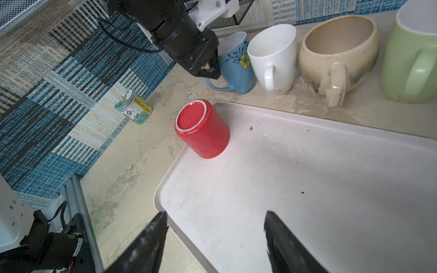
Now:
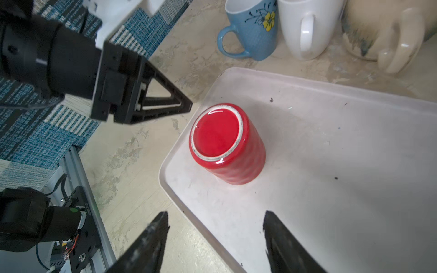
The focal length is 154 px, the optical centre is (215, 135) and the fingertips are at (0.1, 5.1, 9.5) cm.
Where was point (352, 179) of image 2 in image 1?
[314, 193]
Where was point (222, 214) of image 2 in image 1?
[209, 231]
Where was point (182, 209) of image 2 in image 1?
[173, 228]
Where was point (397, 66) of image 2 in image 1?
[334, 102]
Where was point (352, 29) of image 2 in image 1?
[304, 74]
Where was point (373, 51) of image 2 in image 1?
[322, 90]
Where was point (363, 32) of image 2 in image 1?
[311, 77]
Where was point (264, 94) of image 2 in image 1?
[245, 123]
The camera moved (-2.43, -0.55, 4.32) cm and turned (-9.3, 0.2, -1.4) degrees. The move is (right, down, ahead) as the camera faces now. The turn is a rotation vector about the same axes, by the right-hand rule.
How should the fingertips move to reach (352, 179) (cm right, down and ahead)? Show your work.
Match in image 1: (314, 193)
Lens distortion: small
Without the rotation = (314, 193) rotated by (9.3, -0.2, 1.4) degrees = (308, 168)
Shift in x = 308 - 352 = -44 px
Pixels from centre = 308 - 215 = 93 px
Depth = (focal length · move right - pixels from centre · move ahead) / shift = (154 · (-2.43) - 93 · 4.32) / (-44) = (-374.22 - 401.76) / (-44) = -775.98 / (-44) = 17.6 cm
Right of the camera ≈ 15.7 cm
Down from the camera ≈ 4.8 cm
From the fingertips = (right, down, depth) - fingertips = (15.7, 4.8, 17.6) - (0.1, 5.1, 9.5) = (15.6, -0.3, 8.1) cm
Is that point where the fingertips would close? no
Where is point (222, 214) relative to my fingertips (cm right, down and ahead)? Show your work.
Match in image 1: (209, 231)
Lens distortion: small
Without the rotation = (209, 231) rotated by (9.3, -0.2, 1.4) degrees = (207, 199)
Shift in x = 207 - 222 = -15 px
Pixels from centre = 207 - 215 = -8 px
Depth = (focal length · move right - pixels from centre · move ahead) / shift = (154 · (-2.43) - (-8) · 4.32) / (-15) = (-374.22 - (-34.56)) / (-15) = -339.66 / (-15) = 22.6 cm
Right of the camera ≈ 1.0 cm
Down from the camera ≈ 10.8 cm
From the fingertips = (right, down, depth) - fingertips = (1.0, 10.8, 22.6) - (0.1, 5.1, 9.5) = (0.9, 5.7, 13.1) cm
Is that point where the fingertips would close? no
